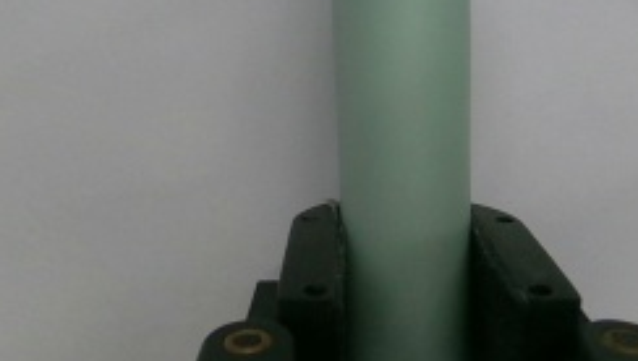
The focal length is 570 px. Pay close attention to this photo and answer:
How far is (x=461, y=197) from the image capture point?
92 millimetres

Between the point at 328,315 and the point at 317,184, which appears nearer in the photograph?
the point at 328,315

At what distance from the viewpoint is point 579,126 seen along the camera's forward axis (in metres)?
0.135

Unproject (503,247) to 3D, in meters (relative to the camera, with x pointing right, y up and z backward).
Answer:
(0.028, -0.010, -0.086)

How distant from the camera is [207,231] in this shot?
0.401 ft

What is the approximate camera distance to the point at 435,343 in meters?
0.087

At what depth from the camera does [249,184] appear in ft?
0.410

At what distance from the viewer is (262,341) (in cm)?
7.1

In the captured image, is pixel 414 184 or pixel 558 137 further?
pixel 558 137

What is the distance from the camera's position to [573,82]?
0.137 meters

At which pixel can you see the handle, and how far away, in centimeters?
(403,168), 8.9 centimeters

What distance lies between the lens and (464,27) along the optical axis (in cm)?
9.4

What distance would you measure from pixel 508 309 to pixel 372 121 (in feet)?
0.116

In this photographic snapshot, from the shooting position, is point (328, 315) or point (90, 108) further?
point (90, 108)

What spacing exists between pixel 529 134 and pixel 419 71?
5.6 centimetres

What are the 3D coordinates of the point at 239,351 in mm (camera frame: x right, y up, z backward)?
(-10, -21, -69)

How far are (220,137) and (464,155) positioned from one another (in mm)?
57
